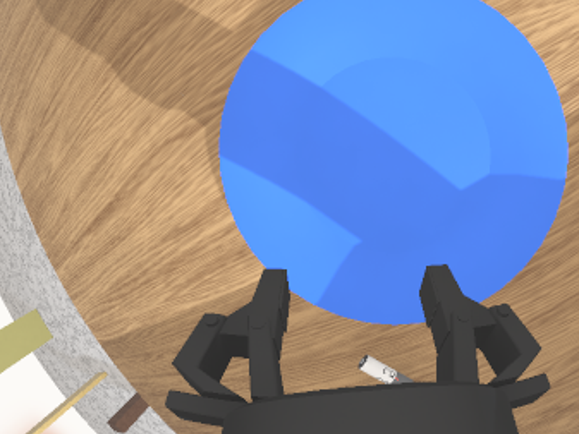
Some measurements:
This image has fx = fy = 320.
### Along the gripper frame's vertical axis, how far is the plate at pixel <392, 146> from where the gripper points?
up: 0.008 metres

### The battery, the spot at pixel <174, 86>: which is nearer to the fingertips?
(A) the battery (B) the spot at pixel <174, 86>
(A)

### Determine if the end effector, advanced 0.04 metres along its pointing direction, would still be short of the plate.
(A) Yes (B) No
(A)

